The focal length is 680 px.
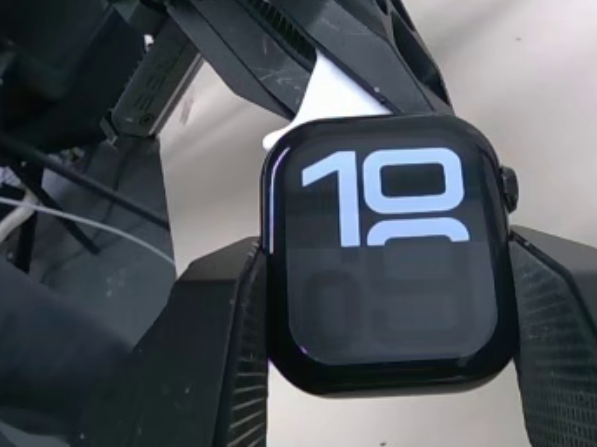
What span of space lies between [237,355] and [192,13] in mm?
93

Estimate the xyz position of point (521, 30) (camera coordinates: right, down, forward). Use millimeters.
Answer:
(80, -69, 238)

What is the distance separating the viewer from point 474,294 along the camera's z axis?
9.2 centimetres

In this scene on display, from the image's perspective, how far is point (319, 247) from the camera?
97 mm

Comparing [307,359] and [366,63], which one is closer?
[307,359]

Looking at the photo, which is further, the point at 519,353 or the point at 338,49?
the point at 338,49

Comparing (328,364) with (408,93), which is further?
(408,93)

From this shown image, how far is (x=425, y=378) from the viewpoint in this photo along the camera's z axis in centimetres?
9.0

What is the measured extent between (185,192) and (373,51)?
8.37 inches

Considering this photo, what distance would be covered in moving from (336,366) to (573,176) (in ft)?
0.43

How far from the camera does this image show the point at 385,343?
0.09m

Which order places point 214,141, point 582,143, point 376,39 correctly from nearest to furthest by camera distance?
1. point 376,39
2. point 582,143
3. point 214,141

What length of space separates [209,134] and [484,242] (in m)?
0.25

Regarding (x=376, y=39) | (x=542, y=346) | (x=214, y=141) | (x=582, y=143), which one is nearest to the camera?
(x=542, y=346)

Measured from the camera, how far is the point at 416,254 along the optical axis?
0.10 meters

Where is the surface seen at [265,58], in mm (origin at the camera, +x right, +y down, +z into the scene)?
(-6, -32, 130)

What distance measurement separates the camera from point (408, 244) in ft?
0.31

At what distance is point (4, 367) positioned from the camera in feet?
2.55

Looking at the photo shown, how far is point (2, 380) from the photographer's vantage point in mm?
781

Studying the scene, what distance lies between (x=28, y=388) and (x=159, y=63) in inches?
29.05

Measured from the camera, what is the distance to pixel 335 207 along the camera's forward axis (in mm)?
99

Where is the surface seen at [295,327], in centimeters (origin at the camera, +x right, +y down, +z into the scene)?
(0.0, 1.4, 9.3)
